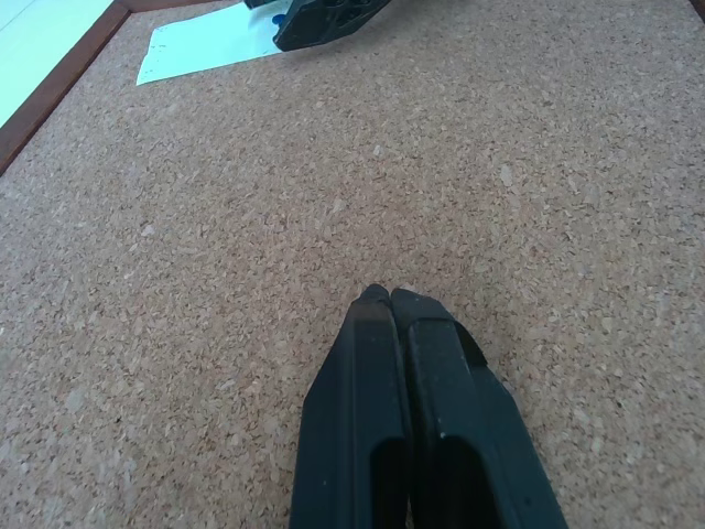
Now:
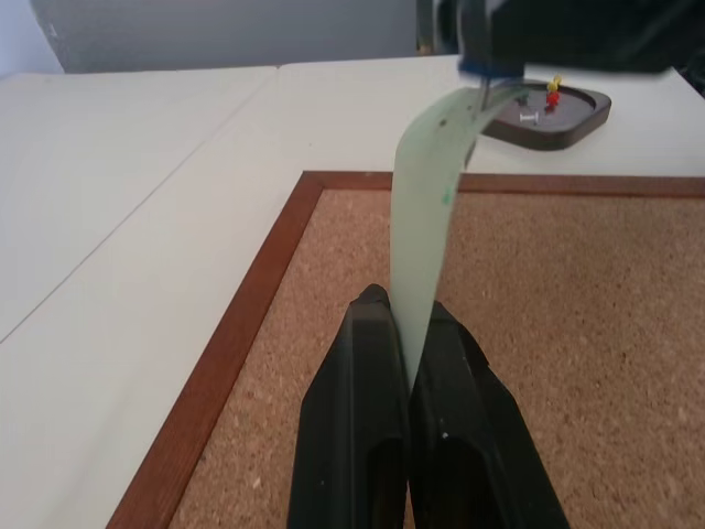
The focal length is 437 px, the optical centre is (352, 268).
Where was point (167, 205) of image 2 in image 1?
out of view
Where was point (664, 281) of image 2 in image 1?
[422, 43]
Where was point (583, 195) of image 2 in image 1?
out of view
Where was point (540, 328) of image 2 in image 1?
[282, 101]
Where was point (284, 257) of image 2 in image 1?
[70, 78]
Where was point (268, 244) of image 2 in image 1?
[58, 69]
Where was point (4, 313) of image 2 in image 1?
out of view
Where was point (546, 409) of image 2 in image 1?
[256, 164]
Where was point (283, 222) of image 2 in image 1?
[80, 47]
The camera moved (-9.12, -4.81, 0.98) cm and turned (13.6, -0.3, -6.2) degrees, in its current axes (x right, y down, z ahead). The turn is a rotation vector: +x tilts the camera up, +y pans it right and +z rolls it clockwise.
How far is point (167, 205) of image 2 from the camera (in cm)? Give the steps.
In image 1: out of view, so can't triangulate
Depth ≈ 28.3 cm
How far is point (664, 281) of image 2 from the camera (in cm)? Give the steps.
In image 1: (422, 43)
Lens distortion: small
With the camera's turn undone = (422, 43) rotated by (-13.6, 0.3, 6.2) degrees = (435, 170)
Parallax in x = 435 − 664 = -229 px
Pixels from centre = 435 − 352 = 83 px
Depth = (focal length × move right − pixels from centre × move ahead) / parallax = (437 × (-9.12) − 83 × 0.98) / (-229) = (-3985.44 − 81.34) / (-229) = -4066.78 / (-229) = 17.8 cm
